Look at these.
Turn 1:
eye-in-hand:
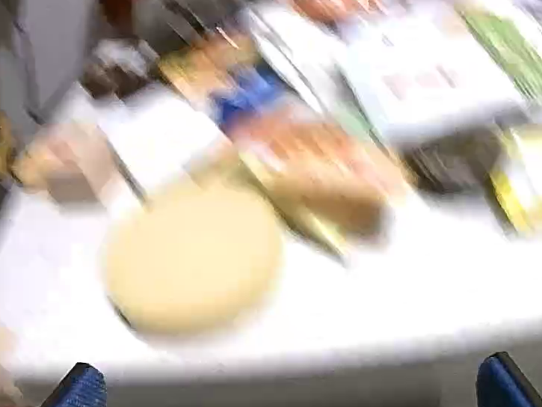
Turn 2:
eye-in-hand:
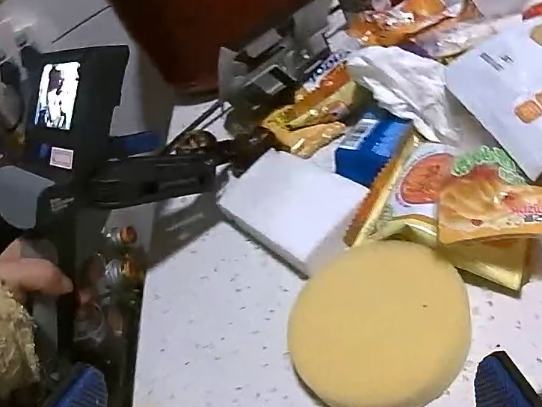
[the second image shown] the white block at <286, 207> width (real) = 6.1cm
